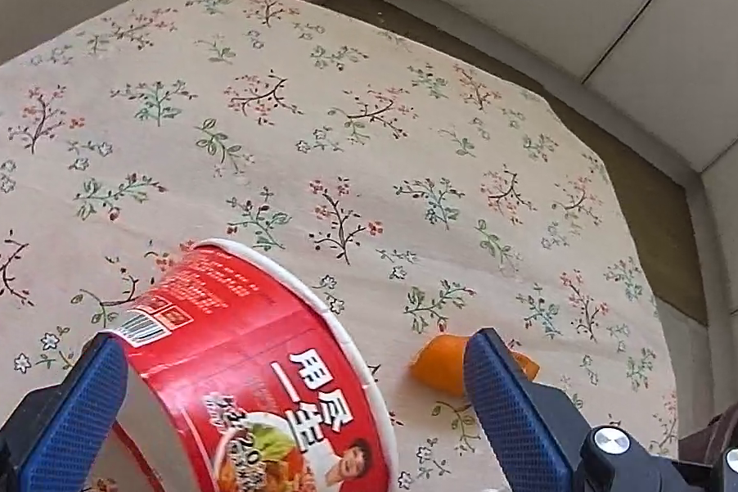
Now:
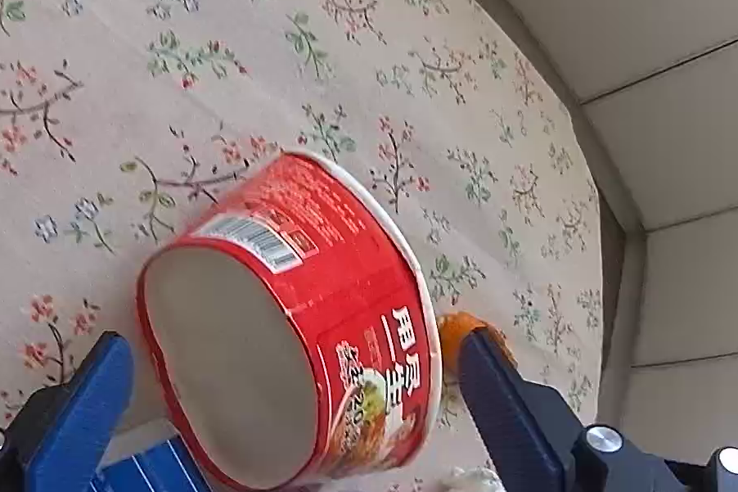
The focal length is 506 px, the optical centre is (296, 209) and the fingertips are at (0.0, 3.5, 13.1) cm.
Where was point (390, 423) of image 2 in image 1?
[316, 460]
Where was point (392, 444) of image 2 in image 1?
[337, 481]
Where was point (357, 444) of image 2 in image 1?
[269, 485]
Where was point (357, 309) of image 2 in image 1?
[238, 361]
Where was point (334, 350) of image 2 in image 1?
[201, 401]
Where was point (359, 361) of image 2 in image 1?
[239, 407]
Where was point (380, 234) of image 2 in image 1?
[277, 290]
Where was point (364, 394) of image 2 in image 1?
[254, 436]
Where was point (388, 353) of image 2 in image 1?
[285, 395]
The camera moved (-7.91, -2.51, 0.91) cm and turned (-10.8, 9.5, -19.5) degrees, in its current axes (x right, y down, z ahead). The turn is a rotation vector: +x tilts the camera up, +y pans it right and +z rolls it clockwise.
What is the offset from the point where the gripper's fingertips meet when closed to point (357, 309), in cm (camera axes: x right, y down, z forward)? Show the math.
Match in image 1: (238, 361)
Lens distortion: small
Corrected for the turn = (238, 361) rotated by (10.8, -9.5, 19.5) degrees = (123, 225)
Parallax in x = 123 - 357 = -234 px
Pixels from centre = 123 - 296 = -173 px
Depth = (focal length * move right - pixels from centre * move ahead) / parallax = (506 * (-7.91) - (-173) * 0.91) / (-234) = (-4002.46 - (-157.43)) / (-234) = -3845.03 / (-234) = 16.4 cm
Right of the camera = (x - centre x) * depth / focal length = (357 - 296) * 16.4 / 506 = 2.0 cm
Down from the camera = (y - centre y) * depth / focal length = (309 - 209) * 16.4 / 506 = 3.2 cm
Offset = (right, down, depth) - fingertips = (2.0, 3.2, 16.4) - (0.0, 3.5, 13.1) = (2.0, -0.3, 3.3) cm
Is that point where the fingertips would close? no
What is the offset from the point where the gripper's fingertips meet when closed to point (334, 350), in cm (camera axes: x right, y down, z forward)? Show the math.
Match in image 1: (201, 401)
Lens distortion: small
Corrected for the turn = (201, 401) rotated by (10.8, -9.5, 19.5) degrees = (74, 250)
Parallax in x = 74 - 334 = -260 px
Pixels from centre = 74 - 296 = -222 px
Depth = (focal length * move right - pixels from centre * move ahead) / parallax = (506 * (-7.91) - (-222) * 0.91) / (-260) = (-4002.46 - (-202.02)) / (-260) = -3800.44 / (-260) = 14.6 cm
Right of the camera = (x - centre x) * depth / focal length = (334 - 296) * 14.6 / 506 = 1.1 cm
Down from the camera = (y - centre y) * depth / focal length = (350 - 209) * 14.6 / 506 = 4.1 cm
Offset = (right, down, depth) - fingertips = (1.1, 4.1, 14.6) - (0.0, 3.5, 13.1) = (1.1, 0.6, 1.5) cm
Is that point where the fingertips would close? maybe
